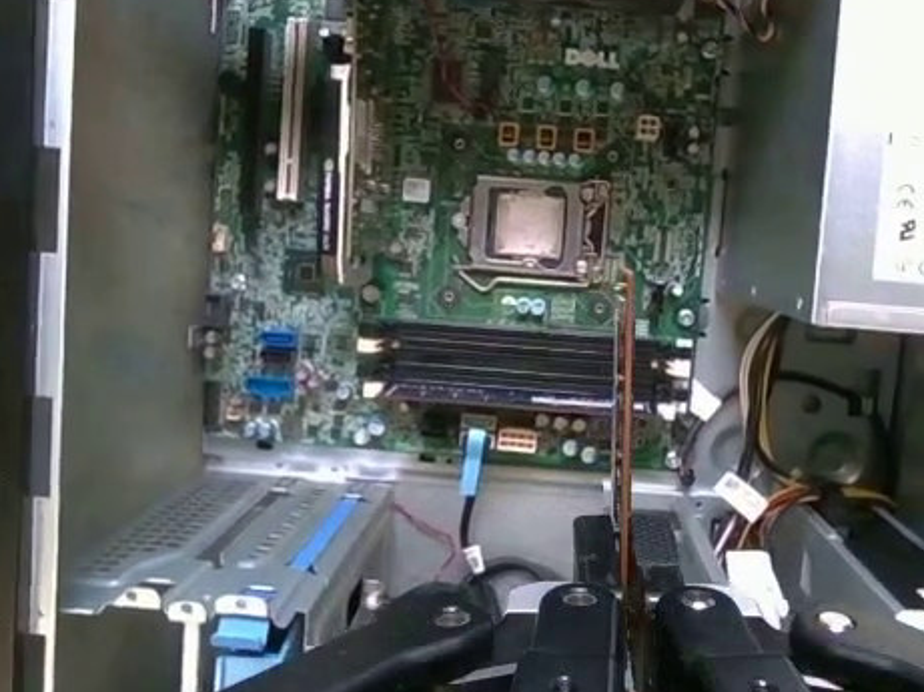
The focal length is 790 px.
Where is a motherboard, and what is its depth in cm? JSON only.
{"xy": [449, 171], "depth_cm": 39.1}
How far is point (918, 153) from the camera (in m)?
0.25
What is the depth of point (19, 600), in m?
0.25
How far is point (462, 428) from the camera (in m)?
0.39
